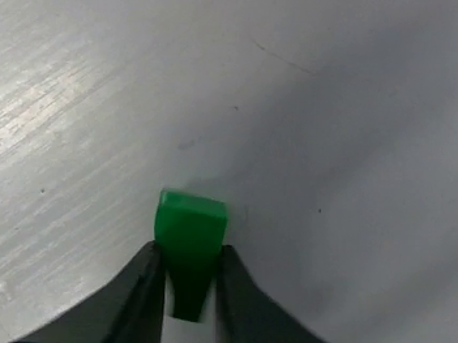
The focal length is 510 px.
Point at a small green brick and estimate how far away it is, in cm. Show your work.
Location: (189, 227)
Edges: (172, 308), (196, 196)
Span in the image = sqrt((196 - 172)^2 + (308 - 196)^2) = 115 px
True span: about 3.2 cm
Distance = focal length * true span / span in the image = 510 * 3.2 / 115 = 14.2 cm
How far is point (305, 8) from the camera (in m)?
0.14
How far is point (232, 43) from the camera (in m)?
0.14
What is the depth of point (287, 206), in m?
0.15
